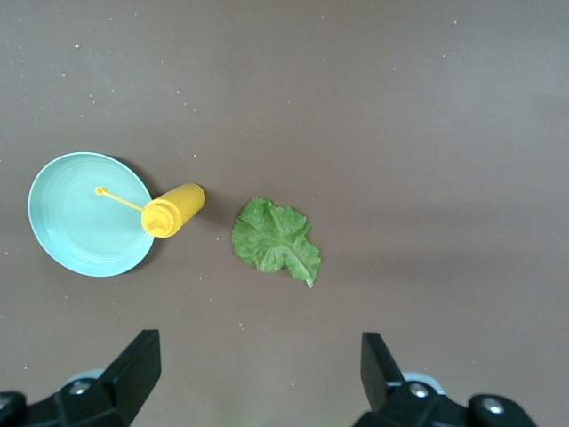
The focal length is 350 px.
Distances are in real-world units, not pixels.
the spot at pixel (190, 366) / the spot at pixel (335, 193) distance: 40.3 cm
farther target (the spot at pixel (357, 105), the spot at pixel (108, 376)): the spot at pixel (357, 105)
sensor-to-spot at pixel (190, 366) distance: 61.7 cm
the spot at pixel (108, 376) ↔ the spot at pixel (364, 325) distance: 53.4 cm
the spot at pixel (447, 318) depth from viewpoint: 58.8 cm
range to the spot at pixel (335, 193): 54.1 cm
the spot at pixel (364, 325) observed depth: 59.3 cm
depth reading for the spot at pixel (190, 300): 58.6 cm
